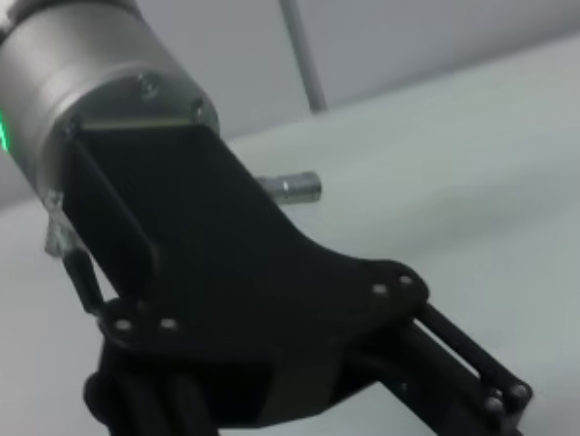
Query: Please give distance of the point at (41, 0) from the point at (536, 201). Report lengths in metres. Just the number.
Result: 0.280
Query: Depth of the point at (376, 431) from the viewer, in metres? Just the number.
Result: 0.442
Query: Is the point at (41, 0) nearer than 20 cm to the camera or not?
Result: nope
